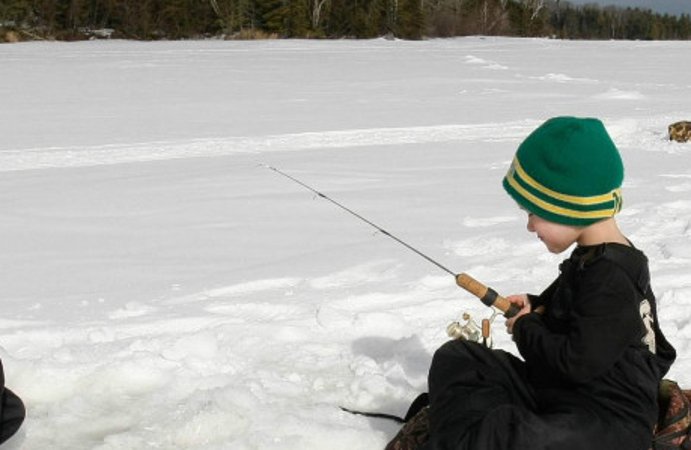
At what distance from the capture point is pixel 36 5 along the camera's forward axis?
4224 cm

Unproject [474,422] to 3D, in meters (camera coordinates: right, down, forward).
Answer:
(0.36, 0.55, 2.45)

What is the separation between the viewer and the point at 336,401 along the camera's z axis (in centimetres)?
312

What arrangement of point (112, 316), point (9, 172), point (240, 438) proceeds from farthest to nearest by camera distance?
1. point (9, 172)
2. point (112, 316)
3. point (240, 438)

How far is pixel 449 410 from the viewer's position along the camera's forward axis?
2.58m

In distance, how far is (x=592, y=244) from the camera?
246 centimetres

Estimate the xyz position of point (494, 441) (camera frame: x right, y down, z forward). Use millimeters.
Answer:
(385, 561, 2288)

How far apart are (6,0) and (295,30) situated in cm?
1372

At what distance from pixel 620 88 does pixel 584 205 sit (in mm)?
13208

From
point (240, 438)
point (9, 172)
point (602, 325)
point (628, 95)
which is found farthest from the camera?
point (628, 95)

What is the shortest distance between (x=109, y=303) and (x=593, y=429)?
7.89ft

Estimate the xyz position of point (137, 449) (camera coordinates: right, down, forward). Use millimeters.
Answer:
(-649, 701, 2733)

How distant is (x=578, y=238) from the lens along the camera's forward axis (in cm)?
249

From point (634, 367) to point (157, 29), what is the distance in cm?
4368

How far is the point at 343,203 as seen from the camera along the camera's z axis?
623 centimetres

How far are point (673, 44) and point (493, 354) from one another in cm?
3171

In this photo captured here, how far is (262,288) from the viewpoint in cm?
429

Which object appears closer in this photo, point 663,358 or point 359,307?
point 663,358

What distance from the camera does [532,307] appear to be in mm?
2688

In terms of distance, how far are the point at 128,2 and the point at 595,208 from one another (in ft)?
144

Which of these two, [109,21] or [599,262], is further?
[109,21]

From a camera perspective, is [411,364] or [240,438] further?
[411,364]

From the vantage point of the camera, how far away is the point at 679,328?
12.2ft
